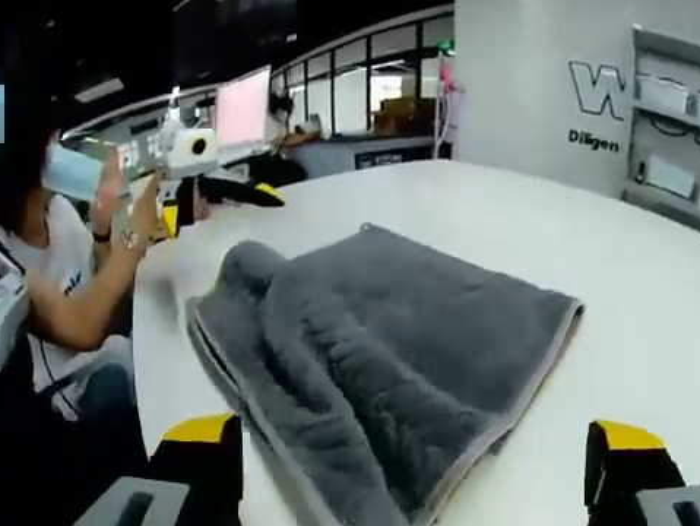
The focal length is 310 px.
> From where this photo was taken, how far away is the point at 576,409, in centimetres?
Estimated at 16.0 cm.
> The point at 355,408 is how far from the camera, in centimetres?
17.8 cm or so.
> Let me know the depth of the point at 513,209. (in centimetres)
The point at 513,209 sits about 58.5 cm away.
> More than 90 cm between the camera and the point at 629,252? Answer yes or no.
No.
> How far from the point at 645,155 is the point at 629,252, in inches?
Roughly 85.8 in in a straight line.
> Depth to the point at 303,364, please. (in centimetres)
Depth: 21.0 cm.
